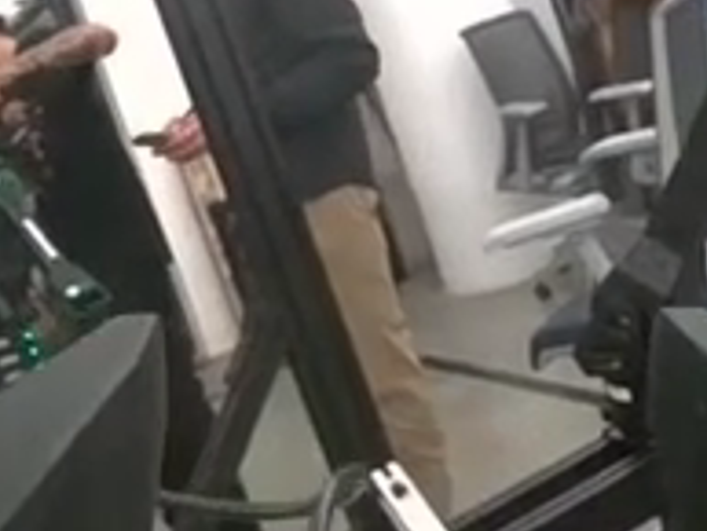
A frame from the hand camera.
How far is the surface at x=609, y=521 from where the picture was taken in m?
0.933 meters.
Would you say the surface at x=258, y=309 sits under 0.5 meters away from the camera? Yes or no?
No.
What's the depth to the surface at x=470, y=203 in m?
4.371 meters.
Quick one: how much further out is the surface at x=448, y=23 than the surface at x=261, y=210 in m?
3.512 meters.
Tell me the distance between the camera and the surface at x=430, y=64. Answer in m.
4.324 meters.
